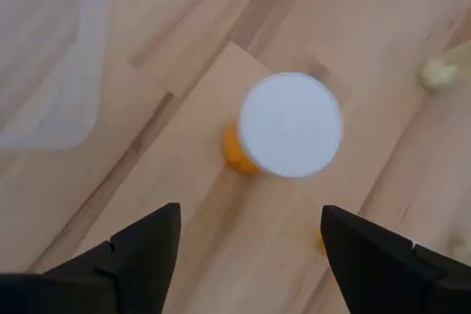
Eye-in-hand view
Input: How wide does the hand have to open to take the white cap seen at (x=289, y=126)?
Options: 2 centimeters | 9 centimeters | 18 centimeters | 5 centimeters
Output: 5 centimeters
